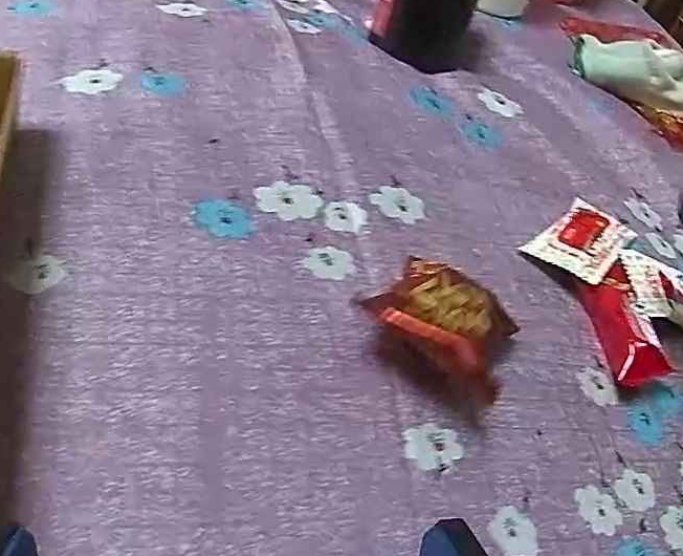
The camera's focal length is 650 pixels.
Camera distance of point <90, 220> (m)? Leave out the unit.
0.216

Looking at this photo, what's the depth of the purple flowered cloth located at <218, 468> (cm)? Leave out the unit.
17.1

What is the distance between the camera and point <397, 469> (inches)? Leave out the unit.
7.4

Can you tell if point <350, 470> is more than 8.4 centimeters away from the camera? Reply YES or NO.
YES.

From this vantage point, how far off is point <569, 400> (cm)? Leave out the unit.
23.2

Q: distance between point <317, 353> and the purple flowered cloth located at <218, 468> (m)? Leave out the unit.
0.054

